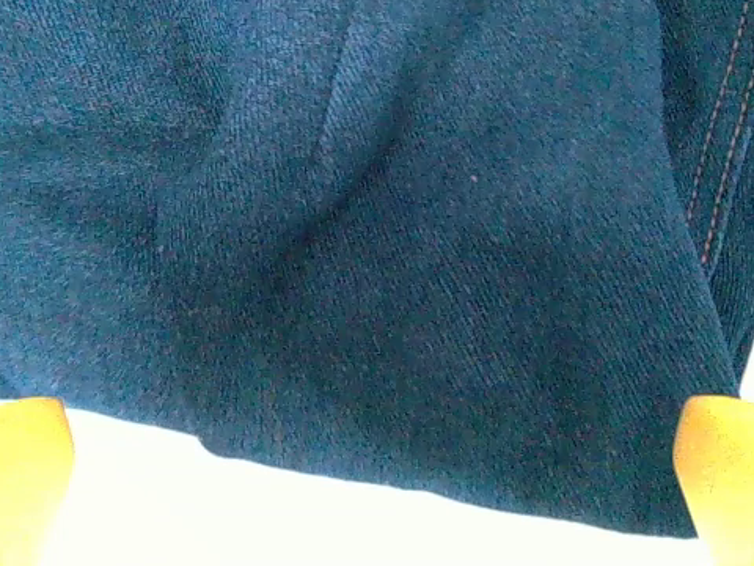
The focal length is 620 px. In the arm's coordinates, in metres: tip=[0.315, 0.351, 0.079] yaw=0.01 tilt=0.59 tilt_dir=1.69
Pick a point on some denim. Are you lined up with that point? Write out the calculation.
Denim: pixel (330, 158)
Going straight down, the gripper lands at: (385, 390)
Offset right in the picture ≈ -0.011 m
Offset up in the picture ≈ 0.047 m
Picture right, in the arm's axes = (cos(yaw), sin(yaw)) = (cos(0.01), sin(0.01)) = (1.000, 0.010)
Picture up, in the arm's axes = (-sin(yaw), cos(yaw)) = (-0.010, 1.000)
Move = offset right * picture right + offset up * picture up = -0.011 * (1.000, 0.010) + 0.047 * (-0.010, 1.000) = (-0.011, 0.047) m
Goal = tip + move = (0.315, 0.351) + (-0.011, 0.047) = (0.304, 0.398) m
Distance to move = sqrt((-0.011)^2 + 0.047^2) = 0.048 m
Lined up (within 0.02 m)? 0.048 >= 0.02, so no
